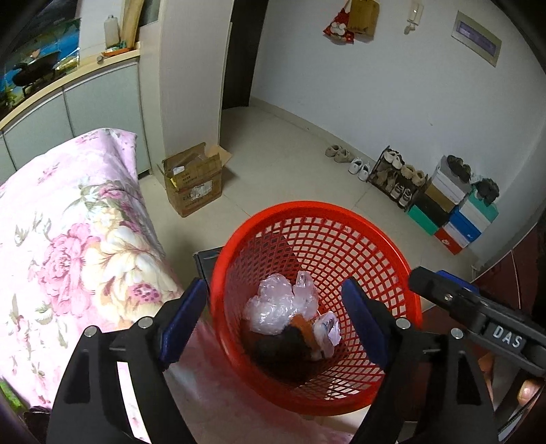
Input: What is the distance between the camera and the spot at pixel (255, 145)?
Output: 150.4 centimeters.
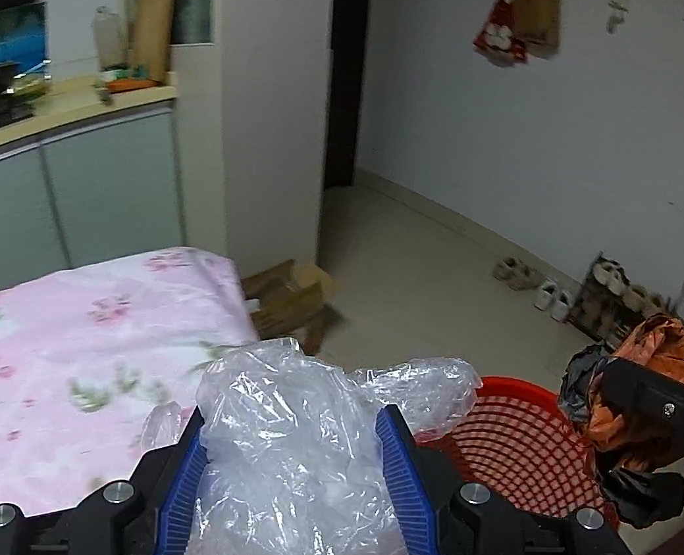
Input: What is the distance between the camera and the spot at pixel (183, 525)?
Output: 7.0 centimeters.
